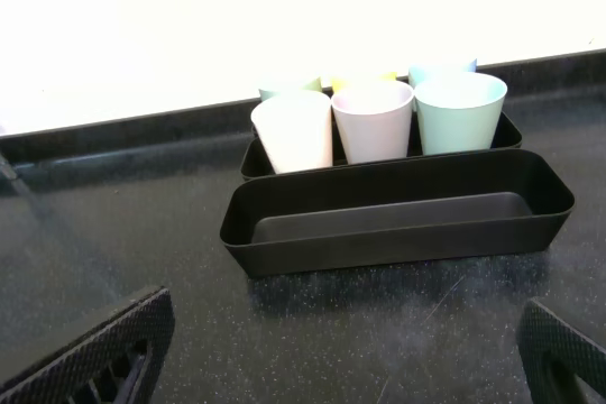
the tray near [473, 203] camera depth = 0.327 m
